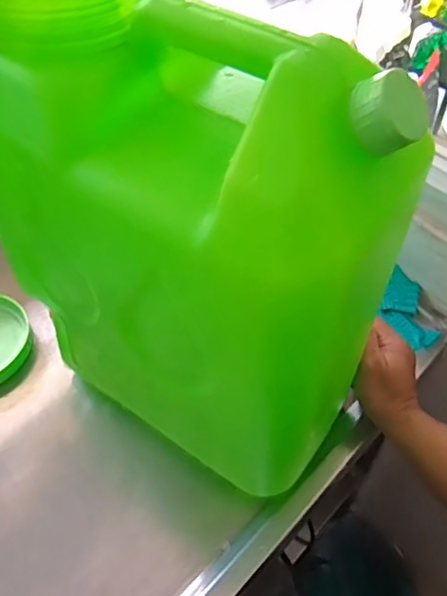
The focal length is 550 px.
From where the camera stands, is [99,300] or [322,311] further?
[99,300]

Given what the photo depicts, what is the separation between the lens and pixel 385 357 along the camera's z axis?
1.753 ft

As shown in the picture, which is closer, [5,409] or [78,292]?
[78,292]

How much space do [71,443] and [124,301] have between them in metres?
0.237

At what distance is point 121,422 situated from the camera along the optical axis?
0.577 meters

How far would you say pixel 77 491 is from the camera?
0.555 meters

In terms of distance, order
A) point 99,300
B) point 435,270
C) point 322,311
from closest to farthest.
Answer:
point 322,311 < point 99,300 < point 435,270

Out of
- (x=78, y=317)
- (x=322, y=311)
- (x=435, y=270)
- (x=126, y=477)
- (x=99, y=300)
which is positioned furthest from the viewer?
(x=435, y=270)

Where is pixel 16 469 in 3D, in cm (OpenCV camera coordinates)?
(-19.5, 16.1, 56.7)

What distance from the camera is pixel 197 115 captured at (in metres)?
0.345

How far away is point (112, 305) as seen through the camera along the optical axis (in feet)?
1.367

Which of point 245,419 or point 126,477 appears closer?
point 245,419

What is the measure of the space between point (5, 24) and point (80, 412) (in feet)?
1.262

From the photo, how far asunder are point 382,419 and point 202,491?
185mm

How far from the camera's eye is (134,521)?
1.768ft

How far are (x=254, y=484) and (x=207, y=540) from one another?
6.5 centimetres

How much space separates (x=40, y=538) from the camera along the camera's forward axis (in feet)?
1.770

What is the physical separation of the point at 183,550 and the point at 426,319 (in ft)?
1.248

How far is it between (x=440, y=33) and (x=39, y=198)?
95.55 inches

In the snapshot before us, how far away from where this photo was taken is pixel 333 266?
0.929 ft

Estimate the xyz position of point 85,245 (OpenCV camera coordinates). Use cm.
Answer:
(-9.1, -3.6, 38.0)

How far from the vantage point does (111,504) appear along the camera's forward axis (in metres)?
0.546

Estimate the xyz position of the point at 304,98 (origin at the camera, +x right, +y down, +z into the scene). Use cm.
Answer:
(4.0, -9.8, 26.0)
